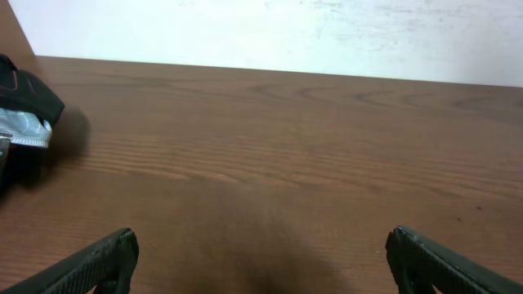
How far left or right of the fingertips is the black fabric at (26, 95) (cm)? A rough figure will do. Say it as you would aloud.
Answer:
left: twenty-six centimetres
Going 10 centimetres along the direction the fingers point: short of the black fabric at (26, 95) still? (Y/N)
Answer:
Y
